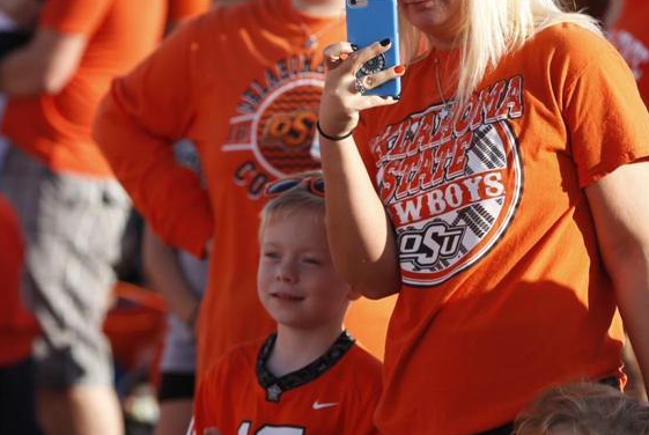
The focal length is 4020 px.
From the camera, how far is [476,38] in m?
6.77

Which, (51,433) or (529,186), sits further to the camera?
(51,433)

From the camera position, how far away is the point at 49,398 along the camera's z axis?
41.8 ft

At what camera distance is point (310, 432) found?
301 inches

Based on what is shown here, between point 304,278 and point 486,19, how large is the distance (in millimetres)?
1071

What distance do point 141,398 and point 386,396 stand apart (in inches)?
392

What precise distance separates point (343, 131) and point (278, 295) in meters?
1.24

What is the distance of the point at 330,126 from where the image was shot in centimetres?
650

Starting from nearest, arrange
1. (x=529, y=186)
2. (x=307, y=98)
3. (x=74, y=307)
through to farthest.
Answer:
(x=529, y=186) < (x=307, y=98) < (x=74, y=307)

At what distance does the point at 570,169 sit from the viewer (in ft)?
22.1

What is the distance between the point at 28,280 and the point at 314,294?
4.86 m

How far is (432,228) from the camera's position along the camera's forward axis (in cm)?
685

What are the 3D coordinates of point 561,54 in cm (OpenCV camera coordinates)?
(40, -27, 672)

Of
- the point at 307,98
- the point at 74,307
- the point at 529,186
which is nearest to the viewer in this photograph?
the point at 529,186

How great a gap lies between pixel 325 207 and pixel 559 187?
2.17ft

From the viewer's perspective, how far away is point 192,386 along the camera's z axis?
33.0ft

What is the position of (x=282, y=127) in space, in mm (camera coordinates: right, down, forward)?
(-91, -196, 8812)

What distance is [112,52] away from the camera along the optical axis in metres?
12.6

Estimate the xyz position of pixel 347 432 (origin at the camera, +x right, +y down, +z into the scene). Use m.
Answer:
(0.04, 0.41, 7.62)

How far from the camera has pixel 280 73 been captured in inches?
350

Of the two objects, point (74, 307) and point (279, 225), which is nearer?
point (279, 225)

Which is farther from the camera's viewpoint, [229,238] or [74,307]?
[74,307]

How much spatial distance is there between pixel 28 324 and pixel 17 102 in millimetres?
727
